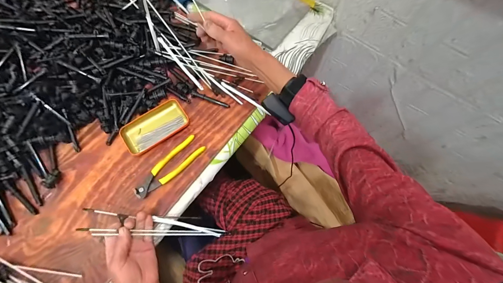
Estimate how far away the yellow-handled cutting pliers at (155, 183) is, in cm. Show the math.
Opposite edges: (133, 190), (195, 137)
Physical span across the line of sight ~ 17.5 cm
Span in pixels = sqrt((195 - 133)**2 + (190 - 137)**2) = 82 px
Focal length ~ 220 px
Depth = focal length * physical span / span in pixels = 220 * 17.5 / 82 = 47.0 cm
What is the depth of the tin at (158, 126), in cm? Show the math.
Opposite edges: (125, 144), (183, 109)
Physical span across the line of sight ~ 15.3 cm
Span in pixels = sqrt((183 - 125)**2 + (144 - 109)**2) = 68 px
Depth = focal length * physical span / span in pixels = 220 * 15.3 / 68 = 49.5 cm
